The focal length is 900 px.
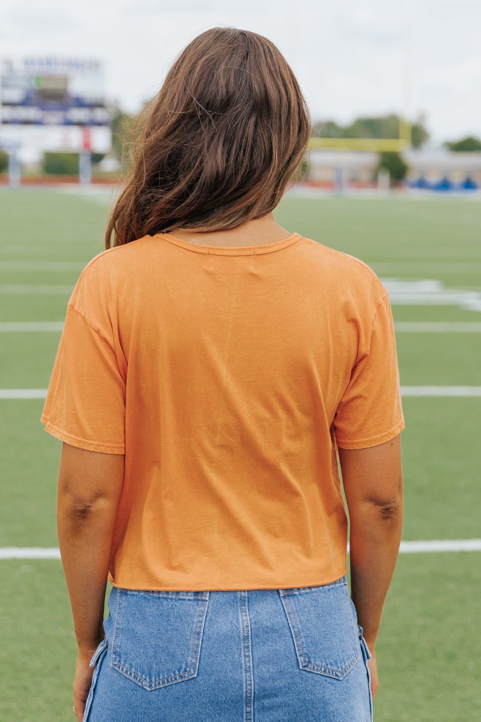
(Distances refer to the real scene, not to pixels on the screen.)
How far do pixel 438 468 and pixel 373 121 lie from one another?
75.3 meters

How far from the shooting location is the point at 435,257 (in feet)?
50.1

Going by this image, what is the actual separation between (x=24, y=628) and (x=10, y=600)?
0.21 metres

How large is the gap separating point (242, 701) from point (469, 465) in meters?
3.85

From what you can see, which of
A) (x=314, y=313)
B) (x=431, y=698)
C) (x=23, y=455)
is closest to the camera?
(x=314, y=313)

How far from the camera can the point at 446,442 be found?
532 centimetres

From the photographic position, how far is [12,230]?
19.5 m

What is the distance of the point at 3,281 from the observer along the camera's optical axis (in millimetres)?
11547

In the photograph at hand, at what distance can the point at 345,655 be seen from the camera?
1.38 m

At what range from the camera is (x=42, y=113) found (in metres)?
56.3

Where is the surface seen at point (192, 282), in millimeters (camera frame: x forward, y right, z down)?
(1317, -71, -115)

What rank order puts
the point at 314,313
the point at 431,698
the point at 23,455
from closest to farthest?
the point at 314,313
the point at 431,698
the point at 23,455

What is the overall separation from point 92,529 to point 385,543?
1.63 feet

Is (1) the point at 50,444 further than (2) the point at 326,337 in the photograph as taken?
Yes

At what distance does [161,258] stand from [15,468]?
3.65 meters

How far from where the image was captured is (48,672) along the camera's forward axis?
290 centimetres

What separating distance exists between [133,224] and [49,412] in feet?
1.08

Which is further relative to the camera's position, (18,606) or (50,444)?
(50,444)

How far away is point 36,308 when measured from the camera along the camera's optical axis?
9.57 m

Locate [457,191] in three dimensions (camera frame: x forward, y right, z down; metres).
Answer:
(74.56, 18.01, -14.11)

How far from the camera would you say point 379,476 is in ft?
4.81

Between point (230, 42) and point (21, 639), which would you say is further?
point (21, 639)

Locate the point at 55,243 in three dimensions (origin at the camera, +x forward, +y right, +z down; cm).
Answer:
(1648, -341, -215)
